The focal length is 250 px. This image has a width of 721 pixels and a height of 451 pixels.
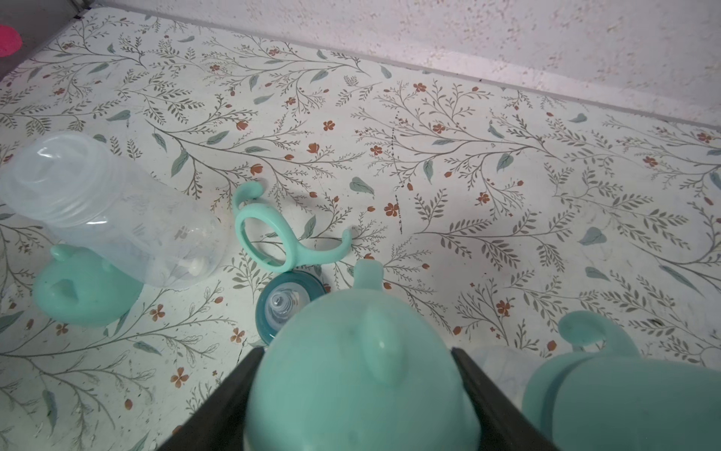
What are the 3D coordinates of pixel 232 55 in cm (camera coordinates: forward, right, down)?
(40.5, -20.2, -24.9)

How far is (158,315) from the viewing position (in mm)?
246

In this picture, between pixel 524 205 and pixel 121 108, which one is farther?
pixel 121 108

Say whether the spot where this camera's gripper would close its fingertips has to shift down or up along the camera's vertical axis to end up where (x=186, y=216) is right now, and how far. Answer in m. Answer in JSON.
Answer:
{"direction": "up", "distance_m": 0.054}

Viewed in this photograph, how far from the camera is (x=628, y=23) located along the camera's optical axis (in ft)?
1.036

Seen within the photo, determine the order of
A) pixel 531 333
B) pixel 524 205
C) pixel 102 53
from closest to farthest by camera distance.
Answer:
pixel 531 333
pixel 524 205
pixel 102 53

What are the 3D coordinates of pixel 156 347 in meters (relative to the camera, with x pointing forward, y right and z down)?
(0.235, -0.187, 0.110)

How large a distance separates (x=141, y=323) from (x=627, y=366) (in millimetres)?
347

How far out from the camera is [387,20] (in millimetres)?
391

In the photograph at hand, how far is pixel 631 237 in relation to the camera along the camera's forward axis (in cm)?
27.3

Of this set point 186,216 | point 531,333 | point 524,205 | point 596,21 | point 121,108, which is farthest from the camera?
point 121,108

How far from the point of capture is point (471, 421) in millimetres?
71

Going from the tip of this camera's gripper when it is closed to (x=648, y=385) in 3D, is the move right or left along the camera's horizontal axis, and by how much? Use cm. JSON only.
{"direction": "right", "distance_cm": 9.8}

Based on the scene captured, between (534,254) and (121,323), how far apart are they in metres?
0.420

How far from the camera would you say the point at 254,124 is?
1.130 ft

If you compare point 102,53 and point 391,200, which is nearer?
point 391,200

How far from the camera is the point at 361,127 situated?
13.43 inches

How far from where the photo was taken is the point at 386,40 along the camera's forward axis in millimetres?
413

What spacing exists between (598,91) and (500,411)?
1.666 ft

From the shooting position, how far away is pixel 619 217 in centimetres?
28.3

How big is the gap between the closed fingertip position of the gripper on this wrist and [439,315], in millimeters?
170

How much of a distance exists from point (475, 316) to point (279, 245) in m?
0.210

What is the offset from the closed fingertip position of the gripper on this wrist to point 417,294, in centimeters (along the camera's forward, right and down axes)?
(15.5, 5.8, 1.7)

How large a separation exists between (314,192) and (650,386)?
27.6 centimetres

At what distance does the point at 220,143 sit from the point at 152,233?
0.183 meters

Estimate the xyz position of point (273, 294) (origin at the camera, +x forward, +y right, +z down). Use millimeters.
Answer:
(221, -74, 60)

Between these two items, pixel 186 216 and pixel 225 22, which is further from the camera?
pixel 225 22
